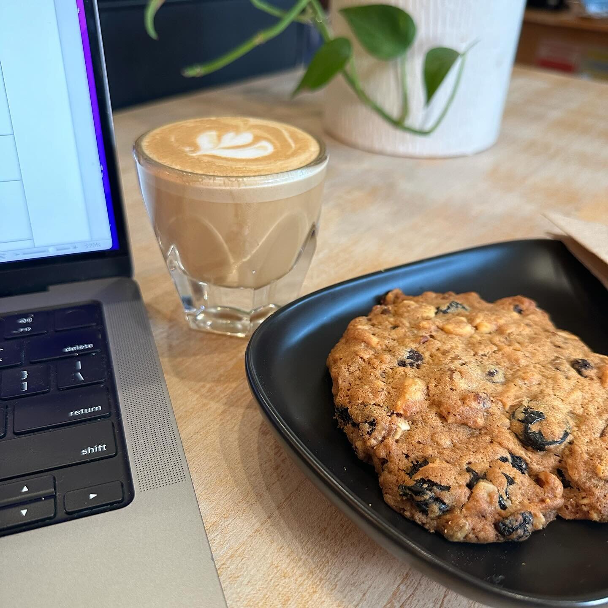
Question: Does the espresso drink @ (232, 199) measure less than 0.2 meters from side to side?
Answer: yes

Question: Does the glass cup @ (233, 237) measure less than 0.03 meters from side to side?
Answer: no

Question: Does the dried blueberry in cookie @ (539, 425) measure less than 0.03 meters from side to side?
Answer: yes

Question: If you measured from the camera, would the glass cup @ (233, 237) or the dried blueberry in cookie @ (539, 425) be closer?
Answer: the dried blueberry in cookie

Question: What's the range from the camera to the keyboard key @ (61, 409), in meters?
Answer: 0.27 meters

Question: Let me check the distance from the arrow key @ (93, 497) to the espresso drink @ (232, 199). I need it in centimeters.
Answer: 11 centimeters

